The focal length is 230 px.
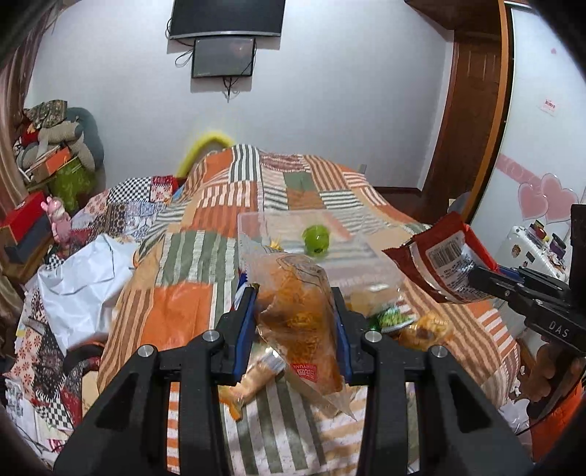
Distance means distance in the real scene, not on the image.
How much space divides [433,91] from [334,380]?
99.18 inches

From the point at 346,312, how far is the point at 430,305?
30.9 centimetres

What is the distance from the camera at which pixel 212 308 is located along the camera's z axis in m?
0.30

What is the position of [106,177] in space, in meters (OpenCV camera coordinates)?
(-1.446, -0.458, 1.236)

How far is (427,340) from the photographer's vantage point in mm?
225

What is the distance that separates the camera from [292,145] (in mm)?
1628

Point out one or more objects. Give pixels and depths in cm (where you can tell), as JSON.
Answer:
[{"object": "white plastic sheet", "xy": [84, 285]}, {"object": "patchwork bedspread", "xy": [175, 304], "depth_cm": 29.6}]

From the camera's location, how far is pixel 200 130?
53.01 inches

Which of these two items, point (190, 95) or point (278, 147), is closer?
point (190, 95)

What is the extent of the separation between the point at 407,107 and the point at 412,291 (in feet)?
6.60

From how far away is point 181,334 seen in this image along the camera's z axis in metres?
0.25

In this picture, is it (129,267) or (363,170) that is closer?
(129,267)

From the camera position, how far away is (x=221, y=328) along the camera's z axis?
0.08m

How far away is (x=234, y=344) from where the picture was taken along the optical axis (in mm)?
76

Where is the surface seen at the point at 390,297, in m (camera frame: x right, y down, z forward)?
(0.135, 0.085, 0.284)

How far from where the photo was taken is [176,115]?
121.7 centimetres

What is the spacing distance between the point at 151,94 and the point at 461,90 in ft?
8.57

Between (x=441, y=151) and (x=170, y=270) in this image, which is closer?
(x=170, y=270)
